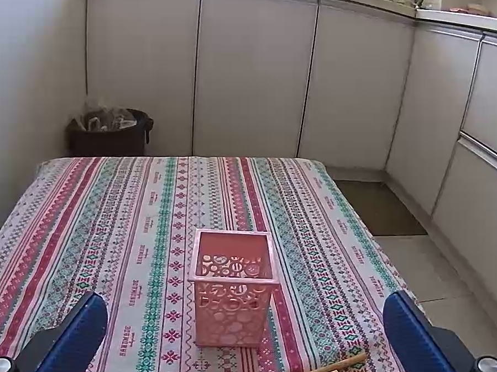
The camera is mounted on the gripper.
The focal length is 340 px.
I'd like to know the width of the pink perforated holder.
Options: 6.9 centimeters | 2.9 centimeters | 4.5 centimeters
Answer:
6.9 centimeters
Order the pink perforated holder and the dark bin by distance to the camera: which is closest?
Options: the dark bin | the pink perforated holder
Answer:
the pink perforated holder
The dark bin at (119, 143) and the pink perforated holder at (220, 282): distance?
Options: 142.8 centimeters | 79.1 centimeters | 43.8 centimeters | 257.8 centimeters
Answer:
79.1 centimeters
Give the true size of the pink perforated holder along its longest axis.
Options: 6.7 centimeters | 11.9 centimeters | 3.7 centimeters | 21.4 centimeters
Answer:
11.9 centimeters
